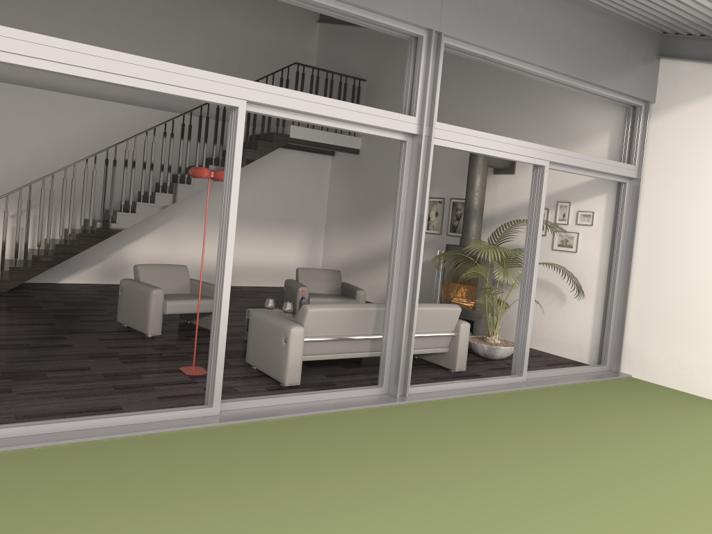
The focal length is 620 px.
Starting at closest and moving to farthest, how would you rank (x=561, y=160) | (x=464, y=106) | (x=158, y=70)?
1. (x=158, y=70)
2. (x=561, y=160)
3. (x=464, y=106)

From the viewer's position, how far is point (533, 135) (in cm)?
825

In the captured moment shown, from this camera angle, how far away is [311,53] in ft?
43.2

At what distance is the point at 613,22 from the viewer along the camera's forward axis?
632cm

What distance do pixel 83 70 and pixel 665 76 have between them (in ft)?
19.6

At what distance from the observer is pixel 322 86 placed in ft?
42.5

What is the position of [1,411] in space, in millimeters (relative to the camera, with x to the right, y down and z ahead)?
(-2334, 1108, 4060)

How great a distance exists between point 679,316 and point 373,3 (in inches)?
180

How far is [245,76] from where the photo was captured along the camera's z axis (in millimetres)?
12370

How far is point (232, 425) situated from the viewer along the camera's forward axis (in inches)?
166

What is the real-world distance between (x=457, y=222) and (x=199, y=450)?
6347 mm

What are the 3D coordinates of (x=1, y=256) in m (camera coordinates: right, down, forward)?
(-4.92, 0.19, 8.55)

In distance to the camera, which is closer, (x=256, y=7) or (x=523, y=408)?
(x=523, y=408)

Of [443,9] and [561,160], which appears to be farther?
[561,160]

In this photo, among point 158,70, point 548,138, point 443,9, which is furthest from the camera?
point 548,138

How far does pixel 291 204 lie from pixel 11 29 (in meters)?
8.70

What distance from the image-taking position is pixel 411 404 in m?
5.08

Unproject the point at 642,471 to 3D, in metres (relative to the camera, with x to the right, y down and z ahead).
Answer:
(1.90, 1.51, 4.07)

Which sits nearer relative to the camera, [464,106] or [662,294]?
[662,294]

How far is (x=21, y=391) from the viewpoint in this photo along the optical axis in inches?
176

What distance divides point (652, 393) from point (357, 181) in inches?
266

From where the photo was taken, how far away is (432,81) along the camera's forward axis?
5.13 metres

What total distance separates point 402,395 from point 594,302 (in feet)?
10.8
